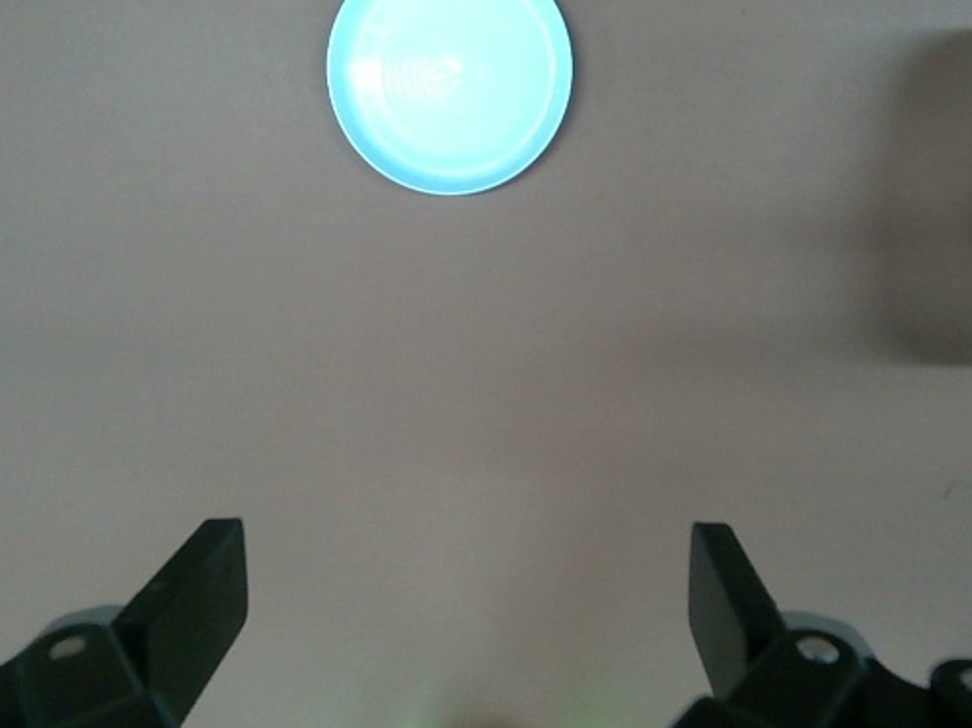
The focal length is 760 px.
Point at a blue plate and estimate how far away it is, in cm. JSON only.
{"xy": [450, 55], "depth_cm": 57.2}
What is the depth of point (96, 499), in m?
0.67
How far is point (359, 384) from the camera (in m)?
0.63
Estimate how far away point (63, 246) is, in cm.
63.0
